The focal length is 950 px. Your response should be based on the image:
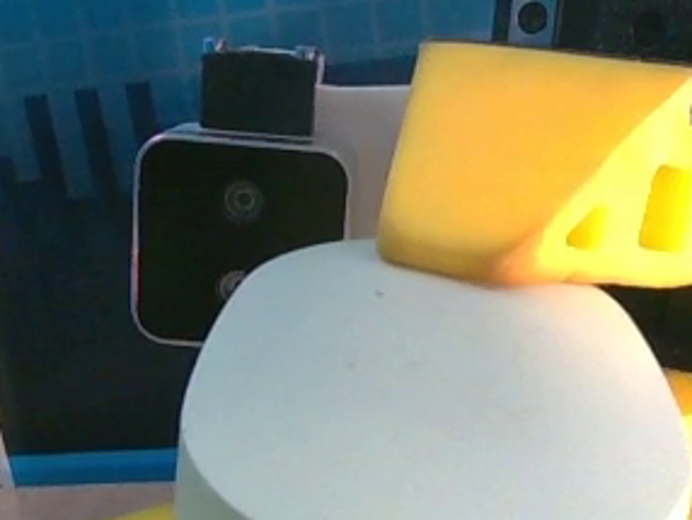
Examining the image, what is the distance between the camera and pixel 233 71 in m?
0.189

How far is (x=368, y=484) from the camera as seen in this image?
63 millimetres

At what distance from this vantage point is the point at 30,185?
2.524 ft

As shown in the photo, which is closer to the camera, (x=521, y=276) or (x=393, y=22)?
(x=521, y=276)

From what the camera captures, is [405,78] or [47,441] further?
[47,441]

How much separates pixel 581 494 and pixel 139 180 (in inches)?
5.35

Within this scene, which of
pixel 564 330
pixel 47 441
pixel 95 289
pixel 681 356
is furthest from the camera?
pixel 47 441

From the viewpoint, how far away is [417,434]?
68 millimetres

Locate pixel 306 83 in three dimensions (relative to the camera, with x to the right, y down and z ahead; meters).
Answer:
(-0.008, -0.035, 0.187)

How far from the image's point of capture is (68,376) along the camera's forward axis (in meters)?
0.821

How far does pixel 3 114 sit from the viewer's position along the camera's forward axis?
0.755 metres

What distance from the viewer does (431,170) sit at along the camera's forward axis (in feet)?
0.310

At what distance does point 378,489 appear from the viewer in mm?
63

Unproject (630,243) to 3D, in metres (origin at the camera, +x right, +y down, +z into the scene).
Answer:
(0.029, -0.002, 0.094)

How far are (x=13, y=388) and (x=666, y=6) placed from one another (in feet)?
2.555

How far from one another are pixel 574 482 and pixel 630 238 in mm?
37

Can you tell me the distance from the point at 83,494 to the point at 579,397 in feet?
2.389
